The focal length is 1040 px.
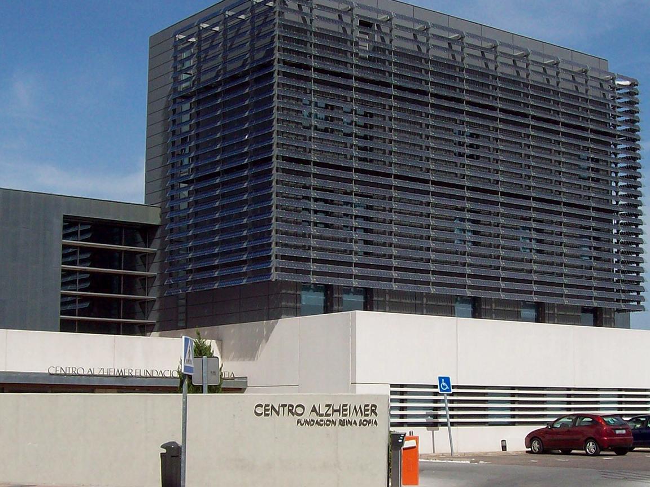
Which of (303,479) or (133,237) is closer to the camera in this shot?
(303,479)

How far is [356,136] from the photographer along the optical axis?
4519cm

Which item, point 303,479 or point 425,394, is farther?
point 425,394

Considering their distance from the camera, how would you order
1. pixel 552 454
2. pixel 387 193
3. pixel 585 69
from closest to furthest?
pixel 552 454 → pixel 387 193 → pixel 585 69

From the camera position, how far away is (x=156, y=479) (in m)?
23.1

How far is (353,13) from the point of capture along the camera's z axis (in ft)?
150

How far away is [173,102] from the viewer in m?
49.0

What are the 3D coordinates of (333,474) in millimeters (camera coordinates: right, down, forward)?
(183, 4867, 22081)

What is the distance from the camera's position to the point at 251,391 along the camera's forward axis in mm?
42820

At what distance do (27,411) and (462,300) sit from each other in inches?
1136

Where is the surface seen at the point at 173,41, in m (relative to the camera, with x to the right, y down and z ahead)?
(-7.33, -9.77, 50.46)

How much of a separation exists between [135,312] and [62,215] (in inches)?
256

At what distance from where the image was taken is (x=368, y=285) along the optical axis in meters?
44.3

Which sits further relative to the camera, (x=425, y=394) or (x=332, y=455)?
(x=425, y=394)

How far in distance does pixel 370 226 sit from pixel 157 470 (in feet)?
76.6

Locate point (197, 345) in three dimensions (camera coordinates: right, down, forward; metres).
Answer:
(-4.35, 3.50, 36.11)

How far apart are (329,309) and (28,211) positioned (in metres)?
13.7

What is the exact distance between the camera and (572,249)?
172ft

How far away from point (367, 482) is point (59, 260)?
27168 mm

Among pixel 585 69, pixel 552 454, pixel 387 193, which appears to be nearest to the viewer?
pixel 552 454

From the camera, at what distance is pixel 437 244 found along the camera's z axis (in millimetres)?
47104

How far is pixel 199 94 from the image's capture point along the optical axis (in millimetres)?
47472

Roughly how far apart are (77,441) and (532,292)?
31.1 m
